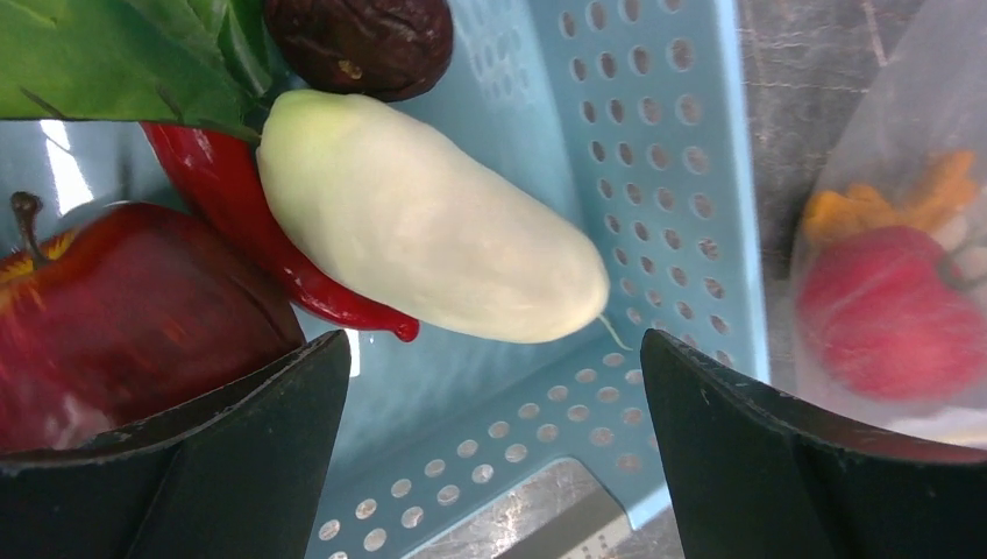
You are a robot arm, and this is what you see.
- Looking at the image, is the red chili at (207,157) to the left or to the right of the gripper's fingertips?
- left
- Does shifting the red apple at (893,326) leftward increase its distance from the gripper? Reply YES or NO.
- NO
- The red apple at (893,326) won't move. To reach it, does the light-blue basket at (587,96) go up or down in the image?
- down
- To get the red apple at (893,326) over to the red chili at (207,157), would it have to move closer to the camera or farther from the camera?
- closer
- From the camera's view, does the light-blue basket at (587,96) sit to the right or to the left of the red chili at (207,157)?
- right
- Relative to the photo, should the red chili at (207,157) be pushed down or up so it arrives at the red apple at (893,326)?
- down
